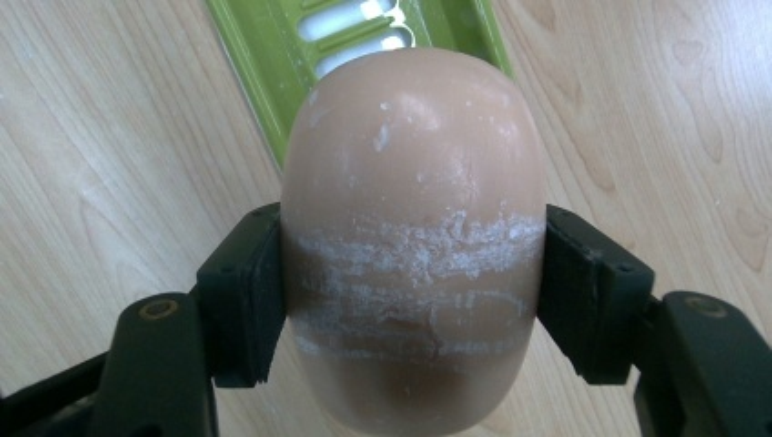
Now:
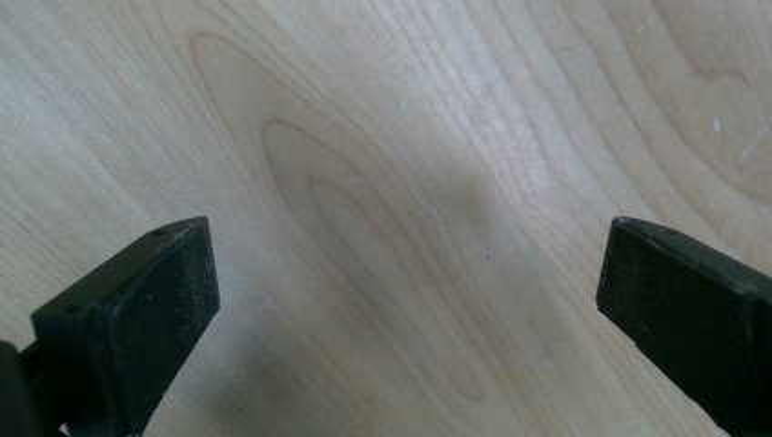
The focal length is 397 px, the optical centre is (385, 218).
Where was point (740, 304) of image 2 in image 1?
on the gripper
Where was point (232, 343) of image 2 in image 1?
out of view
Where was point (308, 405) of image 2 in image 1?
out of view
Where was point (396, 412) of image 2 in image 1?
out of view
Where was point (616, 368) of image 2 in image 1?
out of view
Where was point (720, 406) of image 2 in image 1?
on the gripper
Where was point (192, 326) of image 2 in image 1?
on the gripper
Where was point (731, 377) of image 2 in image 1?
on the gripper
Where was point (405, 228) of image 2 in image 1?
[253, 419]
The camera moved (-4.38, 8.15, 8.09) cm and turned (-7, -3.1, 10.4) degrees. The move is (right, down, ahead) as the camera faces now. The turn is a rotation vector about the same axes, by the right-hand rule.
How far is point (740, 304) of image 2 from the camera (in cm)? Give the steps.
Match in image 1: it moves with the camera, so can't triangulate
Estimated depth: about 5.9 cm
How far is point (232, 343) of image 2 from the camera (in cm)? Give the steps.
Match in image 1: out of view, so can't triangulate
Estimated depth: about 13.5 cm
